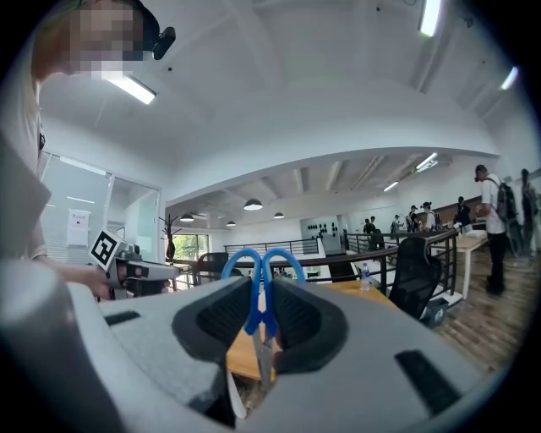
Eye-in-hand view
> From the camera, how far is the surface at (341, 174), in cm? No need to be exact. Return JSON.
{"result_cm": 466}
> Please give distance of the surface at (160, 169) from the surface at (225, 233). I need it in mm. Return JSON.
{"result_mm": 5627}
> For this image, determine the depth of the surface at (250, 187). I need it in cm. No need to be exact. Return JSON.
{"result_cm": 502}
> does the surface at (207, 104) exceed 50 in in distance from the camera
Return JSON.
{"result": true}
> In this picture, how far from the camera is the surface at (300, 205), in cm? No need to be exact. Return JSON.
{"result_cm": 647}
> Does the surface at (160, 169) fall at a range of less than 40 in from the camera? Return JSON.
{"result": false}
